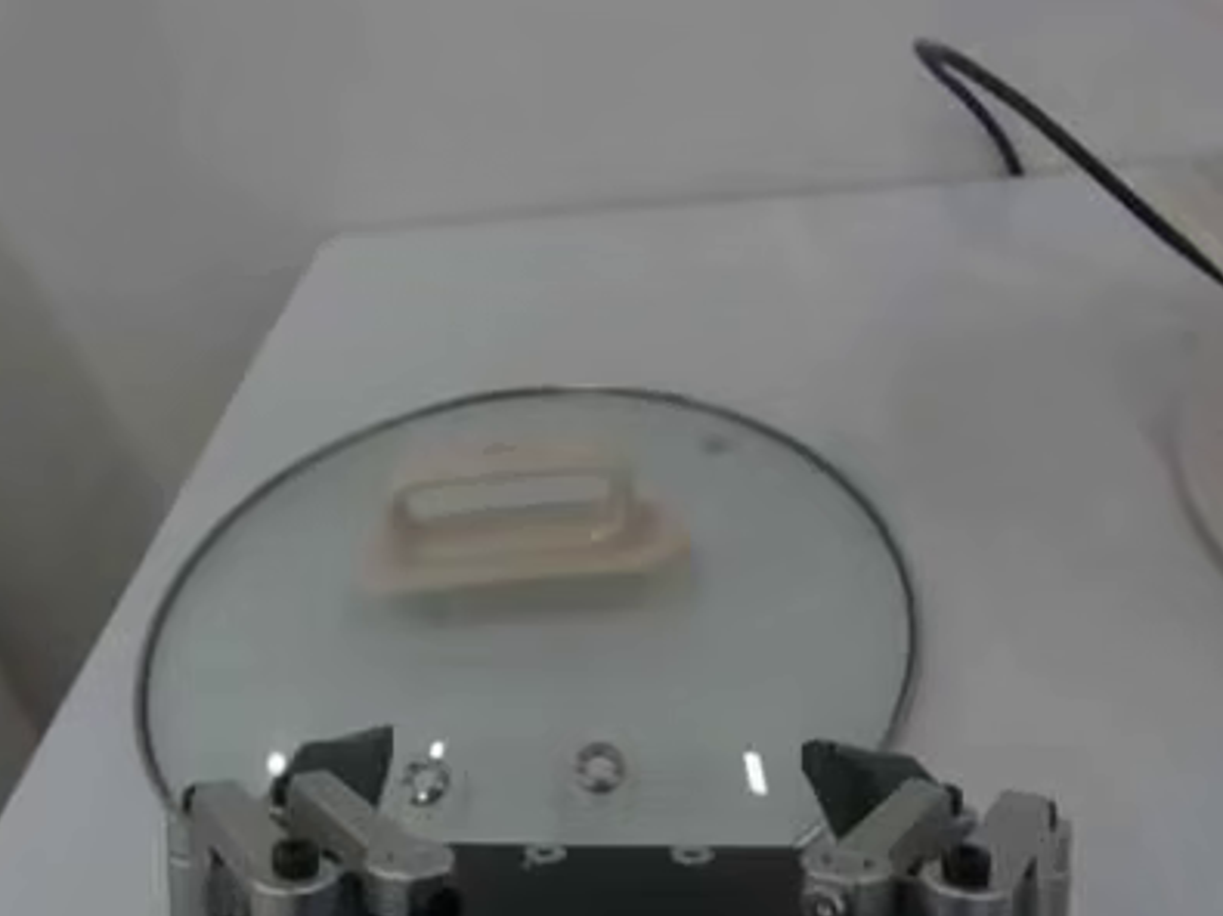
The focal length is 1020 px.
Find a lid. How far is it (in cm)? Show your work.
Position in the image: (537, 623)
Opposite edges: (156, 617), (911, 617)
Span in the image = 911 - 156 = 755 px
Physical span ~ 28.1 cm
Distance = focal length * physical span / span in the image = 1020 * 28.1 / 755 = 38.0 cm
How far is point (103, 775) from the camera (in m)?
0.342
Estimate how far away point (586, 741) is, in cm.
32.6
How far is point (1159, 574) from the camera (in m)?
0.366
